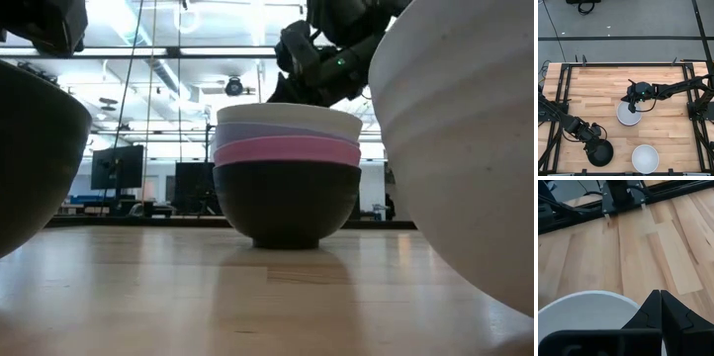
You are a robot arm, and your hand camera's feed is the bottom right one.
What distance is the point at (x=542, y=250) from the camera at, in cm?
About 45.3 cm.

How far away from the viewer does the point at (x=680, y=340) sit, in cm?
The point at (x=680, y=340) sits about 6.1 cm away.

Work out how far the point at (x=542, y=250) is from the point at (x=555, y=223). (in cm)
About 9.7 cm, straight-line.

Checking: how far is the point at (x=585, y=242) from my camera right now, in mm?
Approximately 421 mm.

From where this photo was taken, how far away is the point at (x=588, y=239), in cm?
Maybe 42.4 cm.

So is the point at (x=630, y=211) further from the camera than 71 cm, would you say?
no

